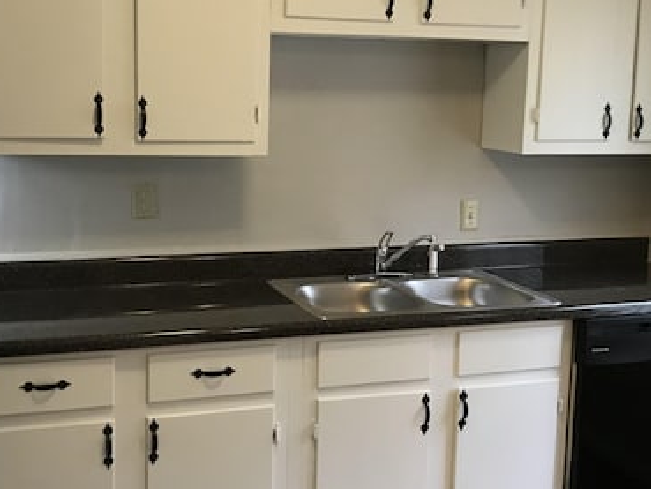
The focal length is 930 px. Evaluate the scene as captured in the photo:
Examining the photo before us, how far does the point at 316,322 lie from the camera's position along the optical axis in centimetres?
270

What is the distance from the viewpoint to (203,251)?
126 inches

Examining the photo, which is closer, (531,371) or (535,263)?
(531,371)

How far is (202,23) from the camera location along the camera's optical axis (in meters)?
2.76

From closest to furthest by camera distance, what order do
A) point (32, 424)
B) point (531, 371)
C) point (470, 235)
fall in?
point (32, 424) → point (531, 371) → point (470, 235)

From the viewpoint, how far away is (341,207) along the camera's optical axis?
336 centimetres

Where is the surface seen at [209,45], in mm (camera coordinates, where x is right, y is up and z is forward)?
(-348, 596, 2773)

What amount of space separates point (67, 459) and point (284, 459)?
0.62 meters

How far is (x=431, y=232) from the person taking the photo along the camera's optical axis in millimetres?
3489

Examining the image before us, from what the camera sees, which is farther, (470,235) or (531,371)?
(470,235)

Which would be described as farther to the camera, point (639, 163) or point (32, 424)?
point (639, 163)

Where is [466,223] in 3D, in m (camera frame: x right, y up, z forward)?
(0.53, 0.08, 3.54)

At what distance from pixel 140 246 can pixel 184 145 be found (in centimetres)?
49

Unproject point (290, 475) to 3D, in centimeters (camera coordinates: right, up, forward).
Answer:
(-10, -68, 278)

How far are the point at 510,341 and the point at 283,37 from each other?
127cm

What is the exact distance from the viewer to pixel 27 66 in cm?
262

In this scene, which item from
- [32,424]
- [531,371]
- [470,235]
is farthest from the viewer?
[470,235]

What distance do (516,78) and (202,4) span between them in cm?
117

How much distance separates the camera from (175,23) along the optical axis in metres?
2.73

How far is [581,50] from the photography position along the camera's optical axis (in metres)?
3.25

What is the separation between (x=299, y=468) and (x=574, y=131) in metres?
1.52

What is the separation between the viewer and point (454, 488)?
2963 mm

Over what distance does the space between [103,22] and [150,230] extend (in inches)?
30.2
